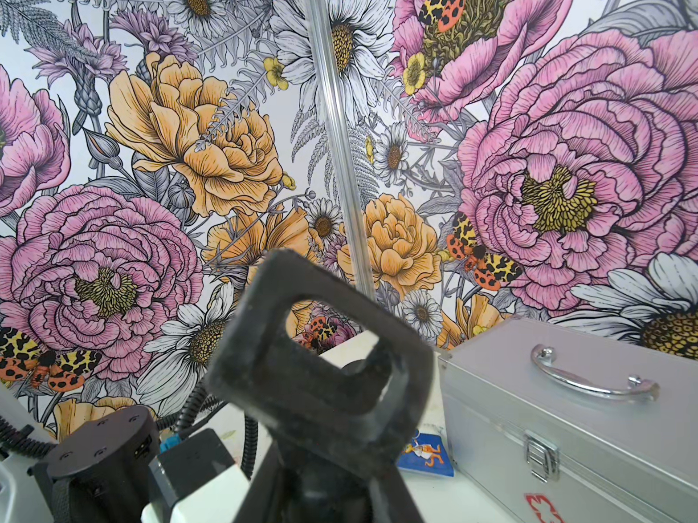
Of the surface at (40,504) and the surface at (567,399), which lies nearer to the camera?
The surface at (40,504).
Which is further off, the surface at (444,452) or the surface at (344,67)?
The surface at (344,67).
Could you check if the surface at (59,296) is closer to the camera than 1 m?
Yes.
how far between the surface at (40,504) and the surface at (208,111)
~0.63 m.
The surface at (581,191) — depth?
~0.44 m.
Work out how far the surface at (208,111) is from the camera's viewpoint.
~0.62 m.
